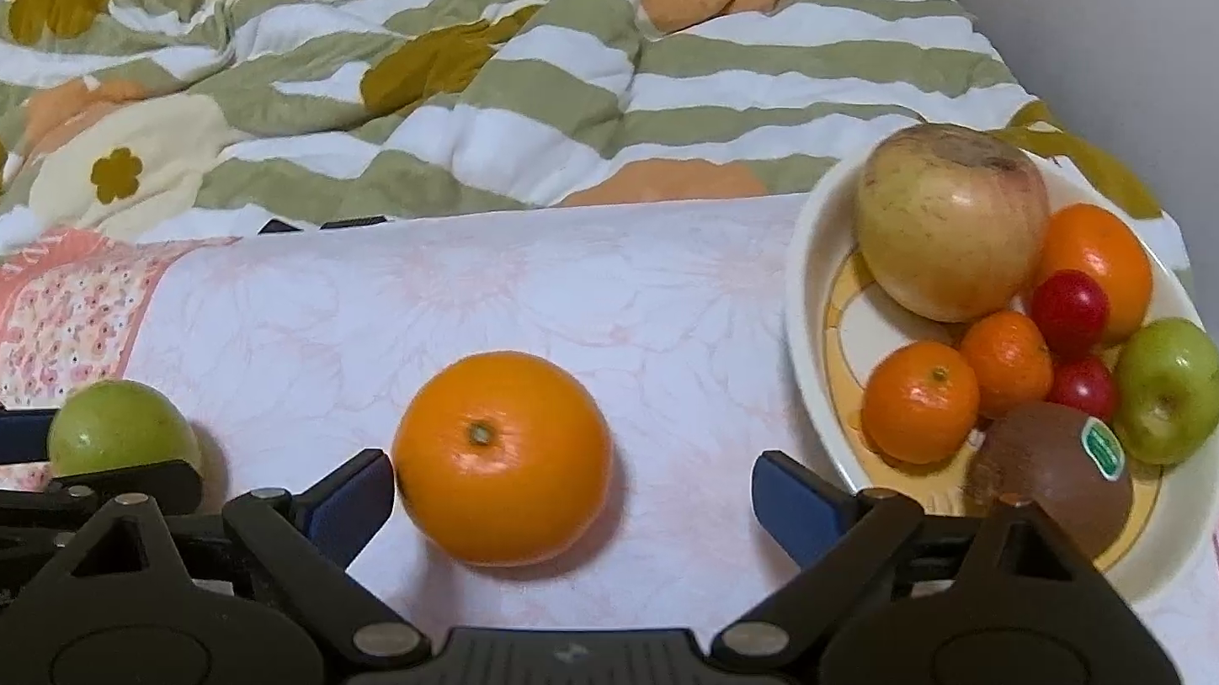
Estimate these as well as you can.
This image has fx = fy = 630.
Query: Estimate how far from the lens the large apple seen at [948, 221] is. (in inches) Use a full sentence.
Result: The large apple seen at [948, 221] is at a depth of 6.4 in.
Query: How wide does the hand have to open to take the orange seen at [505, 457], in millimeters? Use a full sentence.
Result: The span of the orange seen at [505, 457] from edge to edge is 56 mm.
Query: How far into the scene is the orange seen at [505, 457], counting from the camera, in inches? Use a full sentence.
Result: The orange seen at [505, 457] has a depth from the camera of 5.7 in.
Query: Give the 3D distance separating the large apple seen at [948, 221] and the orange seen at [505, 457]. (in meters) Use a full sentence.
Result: From the large apple seen at [948, 221] to the orange seen at [505, 457] it is 0.144 m.
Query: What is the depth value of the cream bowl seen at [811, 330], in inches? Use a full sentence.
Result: In this image, the depth of the cream bowl seen at [811, 330] is roughly 7.3 in.
